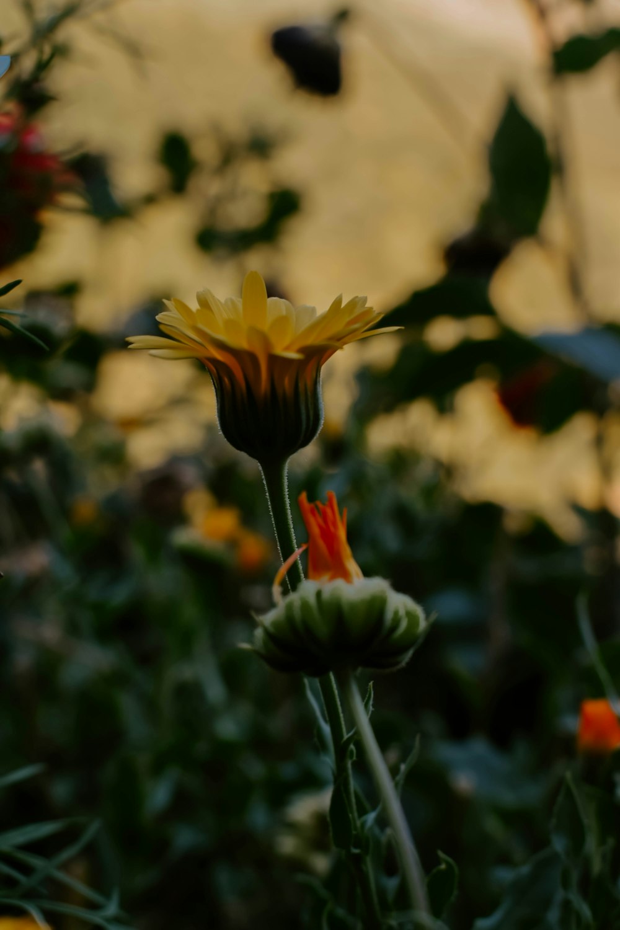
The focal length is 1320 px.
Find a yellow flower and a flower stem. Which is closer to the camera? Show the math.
Yellow flower: at (262, 361), depth ≈ 23.1 cm
Flower stem: at (389, 797), depth ≈ 20.9 cm
Depths: 20.9 < 23.1
Answer: flower stem
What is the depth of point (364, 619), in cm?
21.8
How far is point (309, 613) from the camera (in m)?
0.217
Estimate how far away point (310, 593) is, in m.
0.218
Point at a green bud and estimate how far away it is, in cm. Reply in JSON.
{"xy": [341, 628], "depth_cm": 21.7}
